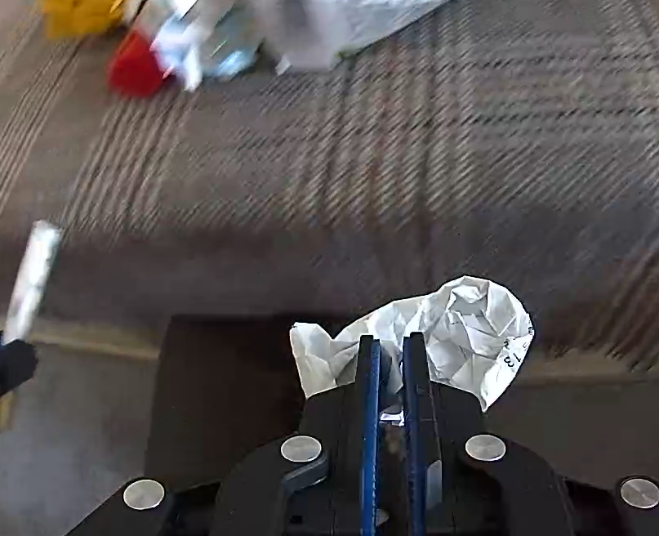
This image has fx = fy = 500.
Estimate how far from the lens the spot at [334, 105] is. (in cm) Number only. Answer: 18.5
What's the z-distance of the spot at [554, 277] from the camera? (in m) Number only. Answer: 0.180
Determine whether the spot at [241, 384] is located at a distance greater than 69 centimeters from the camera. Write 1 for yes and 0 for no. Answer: 0
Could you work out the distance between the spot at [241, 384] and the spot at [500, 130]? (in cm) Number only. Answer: 24.2
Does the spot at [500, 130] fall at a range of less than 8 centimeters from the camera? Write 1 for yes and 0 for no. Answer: 0
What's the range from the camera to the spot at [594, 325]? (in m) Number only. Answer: 0.218
